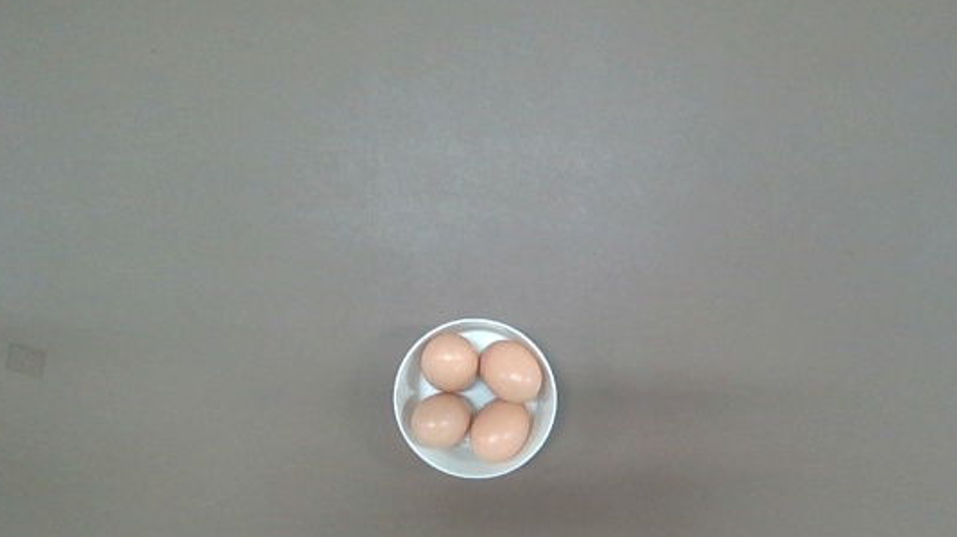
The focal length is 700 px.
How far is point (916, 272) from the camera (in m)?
0.541
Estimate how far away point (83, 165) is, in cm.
52.7
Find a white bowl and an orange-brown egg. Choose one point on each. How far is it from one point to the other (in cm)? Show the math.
White bowl: at (456, 460), depth ≈ 53.3 cm
Orange-brown egg: at (439, 421), depth ≈ 50.8 cm
Gap in the image plane ≈ 3.3 cm
Depth gap = 53.3 − 50.8 = 2.5 cm
Distance = √(gap in the image plane² + depth gap²) = √(3.3² + 2.5²) = 4.1 cm
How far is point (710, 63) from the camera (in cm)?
51.7
